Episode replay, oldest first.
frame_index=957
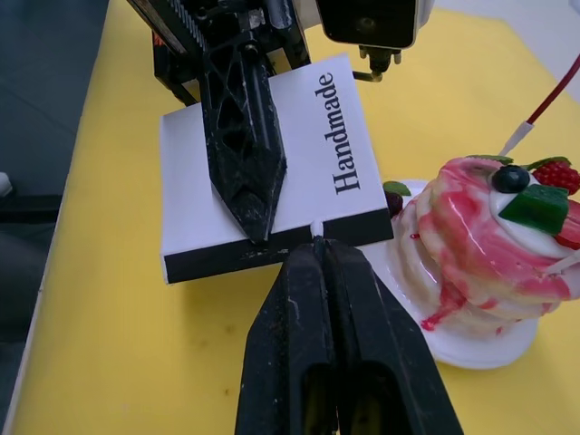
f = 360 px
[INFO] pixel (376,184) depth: 11.8 centimeters.
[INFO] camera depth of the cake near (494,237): 15.0 centimeters.
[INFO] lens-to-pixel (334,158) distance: 12.3 centimeters.
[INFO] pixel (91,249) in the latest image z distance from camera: 18.0 centimeters.
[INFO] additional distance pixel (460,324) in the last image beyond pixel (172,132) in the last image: 3.1 centimeters.
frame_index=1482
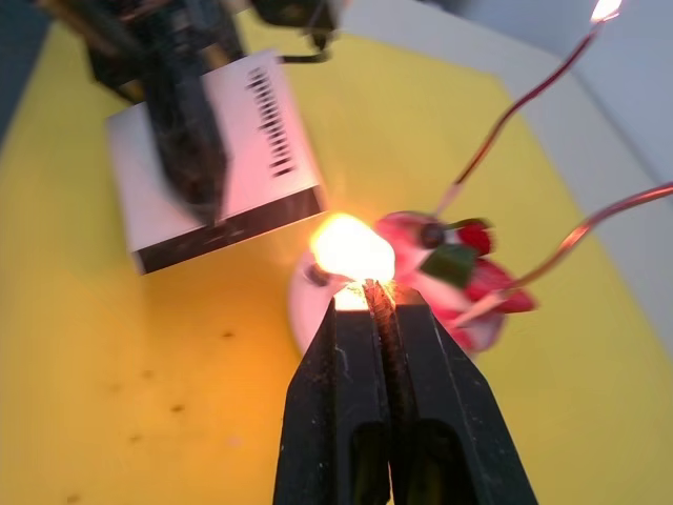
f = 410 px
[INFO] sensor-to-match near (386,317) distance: 8.2 centimeters.
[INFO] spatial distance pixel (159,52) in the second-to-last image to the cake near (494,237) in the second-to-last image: 15.9 centimeters.
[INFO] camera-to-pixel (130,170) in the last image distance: 16.9 centimeters.
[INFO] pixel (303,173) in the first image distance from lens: 12.4 centimeters.
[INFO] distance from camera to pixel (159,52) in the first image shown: 14.1 centimeters.
